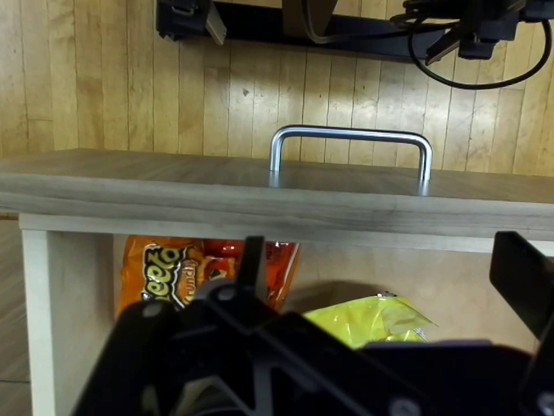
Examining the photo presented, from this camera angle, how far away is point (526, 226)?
0.710 ft

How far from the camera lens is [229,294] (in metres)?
0.12

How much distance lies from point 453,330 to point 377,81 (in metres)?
0.72

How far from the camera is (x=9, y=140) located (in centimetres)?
99.9

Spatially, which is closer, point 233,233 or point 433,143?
point 233,233

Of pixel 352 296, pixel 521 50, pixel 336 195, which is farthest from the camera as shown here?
pixel 521 50

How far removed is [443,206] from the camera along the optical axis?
0.21 metres

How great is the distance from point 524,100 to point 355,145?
1.321ft

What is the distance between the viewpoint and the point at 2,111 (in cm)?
99.6

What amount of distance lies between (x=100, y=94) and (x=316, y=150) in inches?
20.06

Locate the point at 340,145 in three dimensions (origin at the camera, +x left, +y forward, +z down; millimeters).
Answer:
(-146, 966, -143)

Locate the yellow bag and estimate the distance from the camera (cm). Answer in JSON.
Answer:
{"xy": [368, 320], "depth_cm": 31.3}

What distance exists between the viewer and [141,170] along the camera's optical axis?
0.24 meters

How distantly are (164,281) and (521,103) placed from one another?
0.96 meters

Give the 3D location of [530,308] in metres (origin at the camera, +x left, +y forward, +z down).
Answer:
(-0.081, 0.131, 0.032)

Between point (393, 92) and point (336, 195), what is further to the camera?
point (393, 92)

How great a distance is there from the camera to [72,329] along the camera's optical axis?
0.941 feet

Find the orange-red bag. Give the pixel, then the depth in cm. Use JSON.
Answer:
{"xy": [163, 271], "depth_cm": 29.4}

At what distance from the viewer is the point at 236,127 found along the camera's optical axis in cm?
98.2
